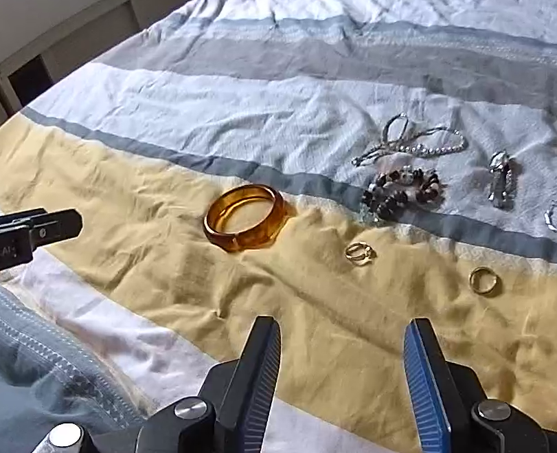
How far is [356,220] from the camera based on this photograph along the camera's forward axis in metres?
0.347

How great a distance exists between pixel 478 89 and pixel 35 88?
4.929ft

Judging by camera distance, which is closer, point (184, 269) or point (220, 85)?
point (184, 269)

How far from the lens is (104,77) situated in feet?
2.592

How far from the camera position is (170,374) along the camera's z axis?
28.2 centimetres

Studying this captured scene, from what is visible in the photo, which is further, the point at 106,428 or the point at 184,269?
the point at 184,269

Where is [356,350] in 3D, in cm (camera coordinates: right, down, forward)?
(4.8, 7.9, 26.0)

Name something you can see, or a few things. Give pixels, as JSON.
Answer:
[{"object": "pearl strand", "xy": [417, 144]}, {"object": "dark beaded bracelet", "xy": [402, 187]}]

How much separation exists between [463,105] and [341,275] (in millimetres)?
258

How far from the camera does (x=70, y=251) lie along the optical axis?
425 millimetres

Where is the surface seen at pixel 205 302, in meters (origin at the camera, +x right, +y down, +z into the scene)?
(-0.058, 0.059, 0.326)

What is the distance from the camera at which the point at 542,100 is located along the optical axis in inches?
15.68

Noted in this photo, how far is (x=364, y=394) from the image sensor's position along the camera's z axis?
0.778 ft

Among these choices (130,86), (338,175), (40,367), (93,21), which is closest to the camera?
(40,367)

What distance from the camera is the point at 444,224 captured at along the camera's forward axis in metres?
0.319

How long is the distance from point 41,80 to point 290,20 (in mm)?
1080

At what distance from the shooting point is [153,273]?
1.193 feet

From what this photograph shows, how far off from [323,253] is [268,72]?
1.265ft
